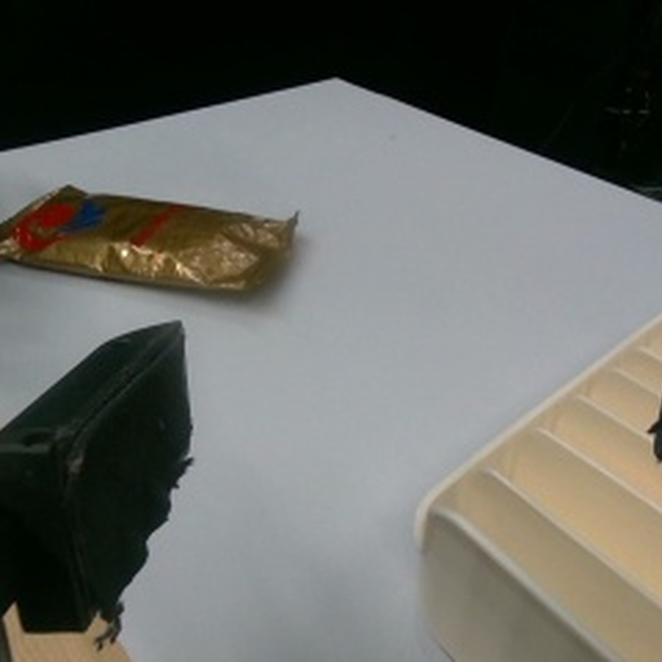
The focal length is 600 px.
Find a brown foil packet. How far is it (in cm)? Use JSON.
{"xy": [117, 238], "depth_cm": 38.1}
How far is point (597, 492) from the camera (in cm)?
20.4
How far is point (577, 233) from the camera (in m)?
0.462
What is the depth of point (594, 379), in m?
0.256
